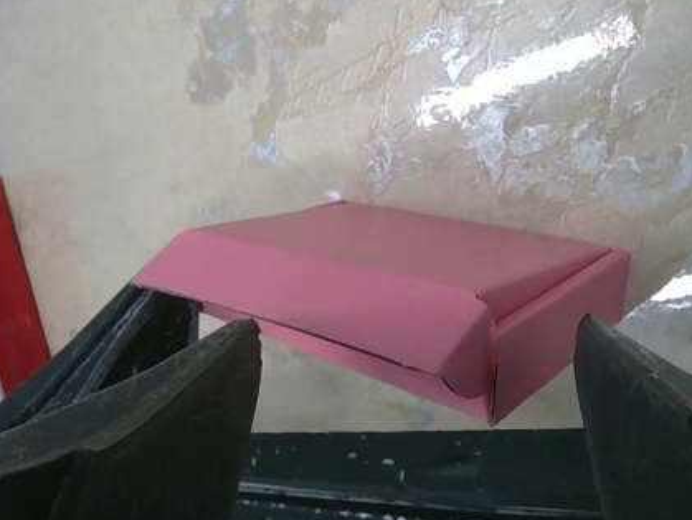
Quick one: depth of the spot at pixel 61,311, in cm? About 52.1 cm.
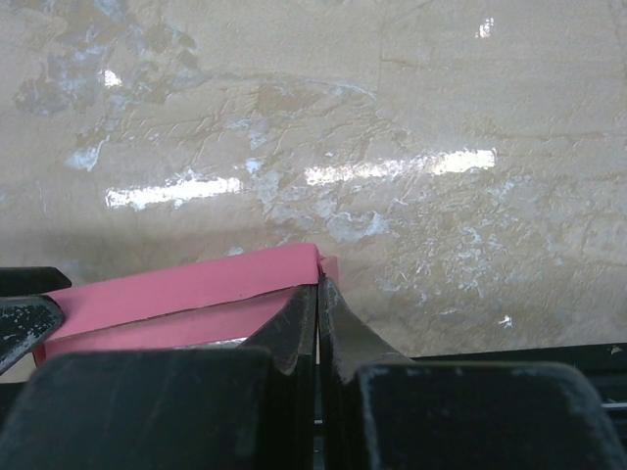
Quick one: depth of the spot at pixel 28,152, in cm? About 24.8 cm.
